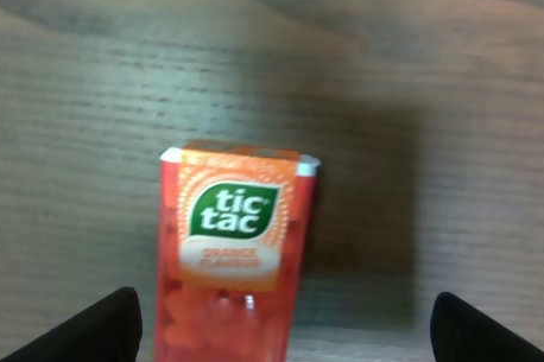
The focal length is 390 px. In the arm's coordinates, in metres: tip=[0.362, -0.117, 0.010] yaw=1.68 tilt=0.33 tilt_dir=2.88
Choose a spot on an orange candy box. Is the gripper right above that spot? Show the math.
Orange candy box: pixel (236, 188)
Spot straight below the gripper: (277, 301)
Offset right in the image ≈ -0.011 m
Offset up in the image ≈ 0.032 m
Image right, in the arm's axes = (cos(yaw), sin(yaw)) = (cos(1.68), sin(1.68)) = (-0.109, 0.994)
Image up, in the arm's axes = (-sin(yaw), cos(yaw)) = (-0.994, -0.109)
Move = offset right × image right + offset up × image up = -0.011 × (-0.109, 0.994) + 0.032 × (-0.994, -0.109) = (-0.031, -0.014) m
New position = tip + move = (0.362, -0.117) + (-0.031, -0.014) = (0.331, -0.131) m
Distance to move = √((-0.031)² + (-0.014)²) = 0.034 m
Lined up (within 0.02 m)? 0.034 ≥ 0.02, so no
